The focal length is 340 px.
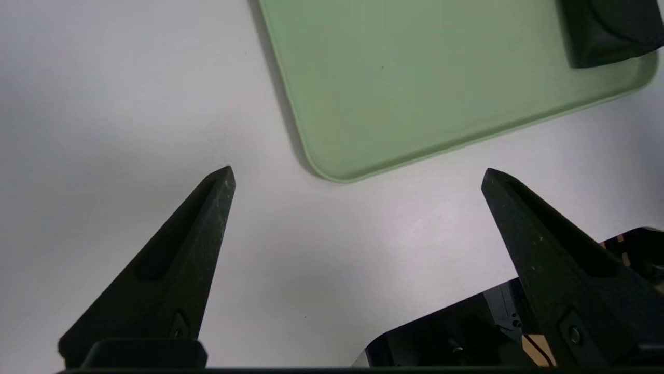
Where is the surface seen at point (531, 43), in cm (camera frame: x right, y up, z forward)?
(19.6, 14.3, 32.4)

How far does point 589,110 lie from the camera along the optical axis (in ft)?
1.123

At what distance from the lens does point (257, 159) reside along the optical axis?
0.276m

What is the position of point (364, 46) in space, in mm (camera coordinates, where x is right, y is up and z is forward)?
(29, 124, 290)

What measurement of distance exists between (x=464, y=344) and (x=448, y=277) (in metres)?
0.109

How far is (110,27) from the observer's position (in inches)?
9.89

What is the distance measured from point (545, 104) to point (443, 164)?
12.6cm

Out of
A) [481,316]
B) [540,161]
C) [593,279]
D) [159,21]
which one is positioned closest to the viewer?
[593,279]

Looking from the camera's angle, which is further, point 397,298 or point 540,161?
point 540,161

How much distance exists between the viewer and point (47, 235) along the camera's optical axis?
247mm

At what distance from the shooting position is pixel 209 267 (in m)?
0.099

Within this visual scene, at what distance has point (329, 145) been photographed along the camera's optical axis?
28.6cm

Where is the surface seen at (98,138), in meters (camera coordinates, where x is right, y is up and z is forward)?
(-0.177, 0.039, 0.252)

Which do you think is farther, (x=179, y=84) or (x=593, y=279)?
(x=179, y=84)

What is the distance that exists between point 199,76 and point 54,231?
160 millimetres

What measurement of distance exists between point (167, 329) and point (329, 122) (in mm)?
233

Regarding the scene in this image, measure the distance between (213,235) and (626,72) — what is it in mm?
446

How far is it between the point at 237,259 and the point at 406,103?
19.9 centimetres

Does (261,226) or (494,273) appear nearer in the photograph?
(261,226)

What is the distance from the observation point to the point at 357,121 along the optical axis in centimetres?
29.0

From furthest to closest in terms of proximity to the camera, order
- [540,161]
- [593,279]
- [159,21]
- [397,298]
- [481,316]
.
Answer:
[481,316] → [540,161] → [397,298] → [159,21] → [593,279]

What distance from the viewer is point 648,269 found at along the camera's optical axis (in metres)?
0.373

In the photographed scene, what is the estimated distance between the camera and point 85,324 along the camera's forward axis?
6.5cm
